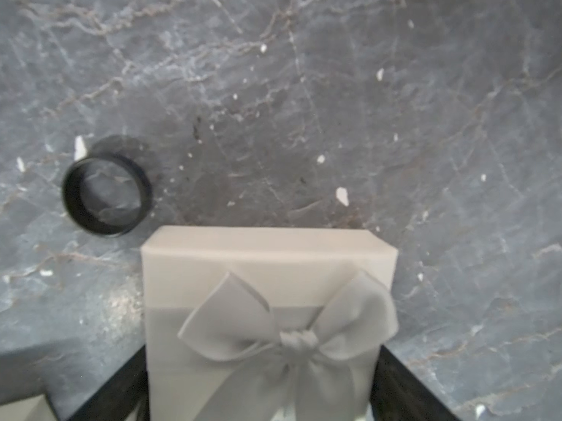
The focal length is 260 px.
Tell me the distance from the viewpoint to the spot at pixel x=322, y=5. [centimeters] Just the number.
7.8

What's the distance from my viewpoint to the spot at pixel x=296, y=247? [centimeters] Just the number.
7.6

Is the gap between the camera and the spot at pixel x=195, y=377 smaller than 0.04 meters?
nope

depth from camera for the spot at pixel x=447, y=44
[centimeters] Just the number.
8.8

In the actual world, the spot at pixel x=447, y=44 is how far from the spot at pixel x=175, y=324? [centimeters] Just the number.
11.8

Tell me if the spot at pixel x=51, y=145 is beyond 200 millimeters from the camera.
nope

